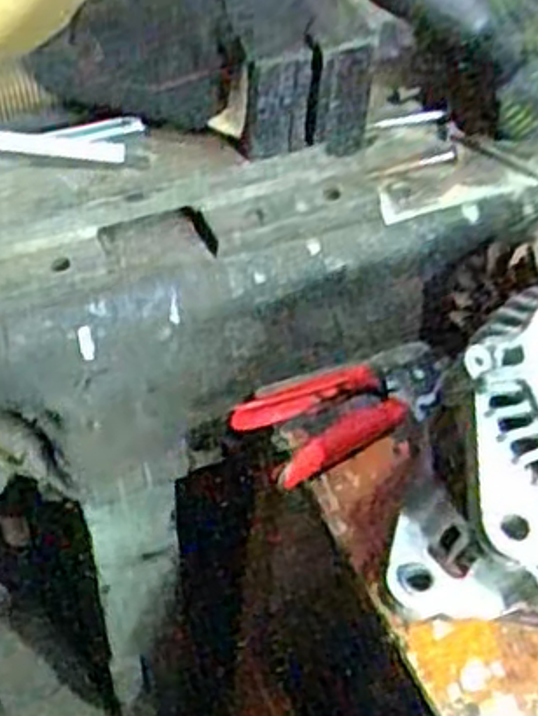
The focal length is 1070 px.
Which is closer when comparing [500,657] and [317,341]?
[500,657]

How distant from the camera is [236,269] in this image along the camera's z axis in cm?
60.7

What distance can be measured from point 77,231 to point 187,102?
0.300 feet

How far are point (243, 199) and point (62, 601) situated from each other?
1.877 feet

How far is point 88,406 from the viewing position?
59.9 cm

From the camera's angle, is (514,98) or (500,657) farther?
(514,98)

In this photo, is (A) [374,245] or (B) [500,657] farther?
(A) [374,245]

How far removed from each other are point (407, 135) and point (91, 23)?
0.20 meters

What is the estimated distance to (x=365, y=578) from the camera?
1.810ft

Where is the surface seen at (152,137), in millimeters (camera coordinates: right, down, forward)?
(-65, -119, 601)

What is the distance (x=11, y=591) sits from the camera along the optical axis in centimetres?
103.6

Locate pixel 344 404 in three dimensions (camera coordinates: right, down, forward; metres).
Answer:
(0.043, 0.028, 0.633)

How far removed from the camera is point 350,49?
1.923 feet

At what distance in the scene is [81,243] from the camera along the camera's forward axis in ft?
1.90

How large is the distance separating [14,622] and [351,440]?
582 mm

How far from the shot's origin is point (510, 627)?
21.40 inches

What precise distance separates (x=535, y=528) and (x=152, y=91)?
1.024 feet

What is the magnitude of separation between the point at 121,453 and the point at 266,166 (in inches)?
7.24

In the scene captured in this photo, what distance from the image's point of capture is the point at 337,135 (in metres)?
0.62

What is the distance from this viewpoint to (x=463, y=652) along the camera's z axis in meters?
0.53

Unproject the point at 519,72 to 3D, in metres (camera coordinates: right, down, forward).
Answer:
(0.134, -0.153, 0.636)
